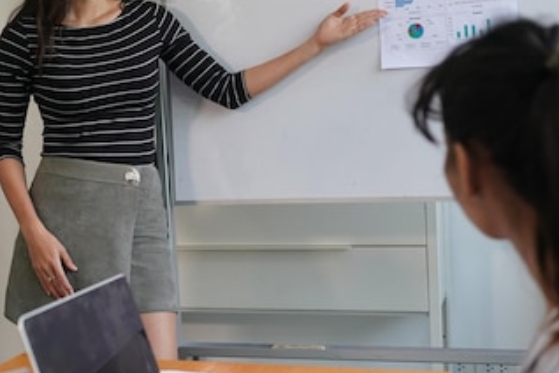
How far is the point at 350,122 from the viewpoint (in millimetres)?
2607

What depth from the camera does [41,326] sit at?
113cm

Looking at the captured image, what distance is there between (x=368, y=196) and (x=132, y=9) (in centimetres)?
76

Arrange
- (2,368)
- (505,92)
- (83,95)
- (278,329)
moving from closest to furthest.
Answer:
1. (505,92)
2. (2,368)
3. (83,95)
4. (278,329)

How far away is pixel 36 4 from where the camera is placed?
2445mm

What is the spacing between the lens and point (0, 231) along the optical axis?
3737 mm

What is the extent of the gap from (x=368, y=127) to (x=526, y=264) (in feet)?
5.27

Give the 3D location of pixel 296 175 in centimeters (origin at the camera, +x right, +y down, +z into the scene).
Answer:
(4, -3, 265)

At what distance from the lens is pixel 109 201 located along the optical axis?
95.8 inches

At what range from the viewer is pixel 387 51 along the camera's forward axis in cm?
257

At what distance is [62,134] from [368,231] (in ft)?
3.35

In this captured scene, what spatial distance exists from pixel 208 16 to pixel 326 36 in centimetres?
34

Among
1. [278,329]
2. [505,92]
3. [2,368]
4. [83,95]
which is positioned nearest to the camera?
[505,92]

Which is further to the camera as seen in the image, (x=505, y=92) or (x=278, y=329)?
(x=278, y=329)

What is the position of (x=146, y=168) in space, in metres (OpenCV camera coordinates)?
(-0.33, -0.05, 2.50)

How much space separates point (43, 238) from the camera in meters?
2.41

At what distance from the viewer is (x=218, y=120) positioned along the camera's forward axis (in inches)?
106

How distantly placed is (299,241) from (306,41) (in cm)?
73

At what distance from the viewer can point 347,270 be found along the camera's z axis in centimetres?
307

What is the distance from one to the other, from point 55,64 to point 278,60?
1.89ft

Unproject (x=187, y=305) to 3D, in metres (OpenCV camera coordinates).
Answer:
(-0.29, 0.37, 3.16)

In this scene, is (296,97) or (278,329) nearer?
(296,97)

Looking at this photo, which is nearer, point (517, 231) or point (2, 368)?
point (517, 231)
